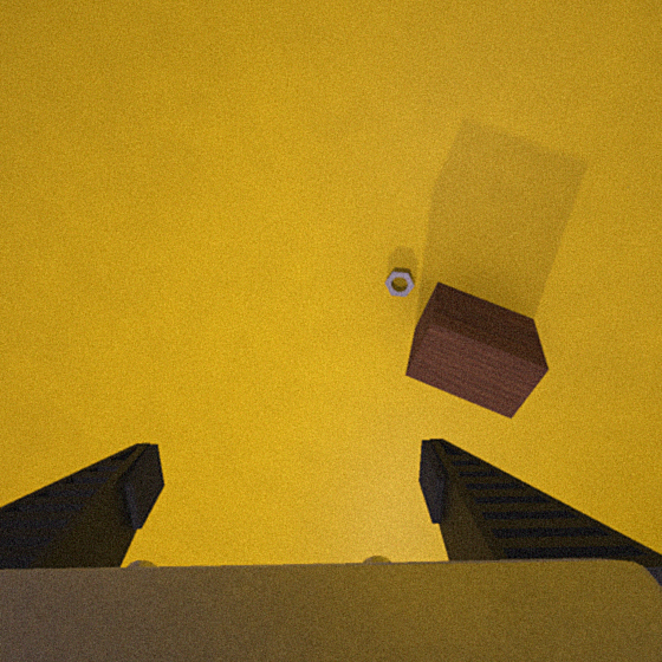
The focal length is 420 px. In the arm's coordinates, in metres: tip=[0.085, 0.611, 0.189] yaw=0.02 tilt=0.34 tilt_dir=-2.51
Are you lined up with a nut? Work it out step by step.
Nut: pixel (397, 289)
Going straight down, the gripper lands at: (387, 252)
Gap right in the picture ≈ 0.010 m
Gap up in the picture ≈ -0.022 m
Picture right, in the arm's axes = (cos(yaw), sin(yaw)) = (cos(0.02), sin(0.02)) = (1.000, 0.020)
Picture up, in the arm's axes = (-sin(yaw), cos(yaw)) = (-0.020, 1.000)
Move = gap right × picture right + gap up × picture up = 0.010 × (1.000, 0.020) + (-0.022) × (-0.020, 1.000) = (0.010, -0.022) m
Target = tip + move = (0.085, 0.611) + (0.010, -0.022) = (0.095, 0.589) m
Distance to move = √(0.010² + (-0.022)²) = 0.024 m
Lined up (within 0.02 m)? 0.024 ≥ 0.02, so no
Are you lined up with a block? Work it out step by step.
Block: pixel (476, 351)
Going straight down, the gripper lands at: (387, 252)
Gap right in the picture ≈ 0.057 m
Gap up in the picture ≈ -0.030 m
Picture right, in the arm's axes = (cos(yaw), sin(yaw)) = (cos(0.02), sin(0.02)) = (1.000, 0.020)
Picture up, in the arm's axes = (-sin(yaw), cos(yaw)) = (-0.020, 1.000)
Move = gap right × picture right + gap up × picture up = 0.057 × (1.000, 0.020) + (-0.030) × (-0.020, 1.000) = (0.058, -0.029) m
Target = tip + move = (0.085, 0.611) + (0.058, -0.029) = (0.143, 0.582) m
Distance to move = √(0.058² + (-0.029)²) = 0.065 m
Lined up (within 0.02 m)? 0.065 ≥ 0.02, so no
